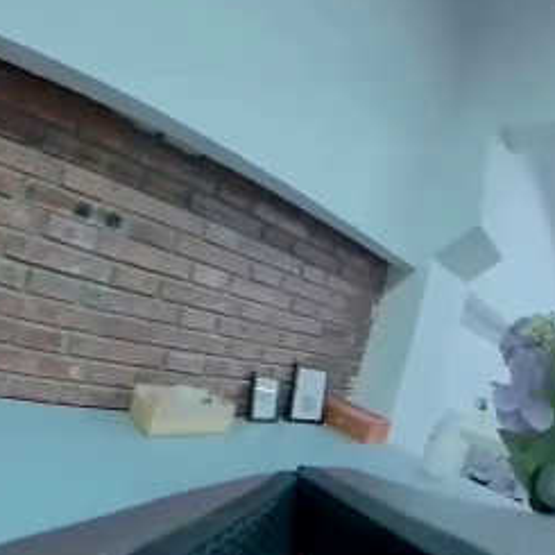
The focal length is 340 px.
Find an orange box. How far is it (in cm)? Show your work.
Location: (354, 422)
Edges: (326, 408), (385, 437)
Size in the image = sqrt((385 - 326)^2 + (437 - 408)^2) = 66 px
Physical size ≈ 23.2 cm
Distance = focal length * physical size / size in the image = 340 * 23.2 / 66 = 119.5 cm
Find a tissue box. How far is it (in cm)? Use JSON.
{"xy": [157, 408], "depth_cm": 70.0}
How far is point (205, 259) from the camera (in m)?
0.89
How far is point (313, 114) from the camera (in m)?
0.89
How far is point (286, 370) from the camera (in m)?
1.14
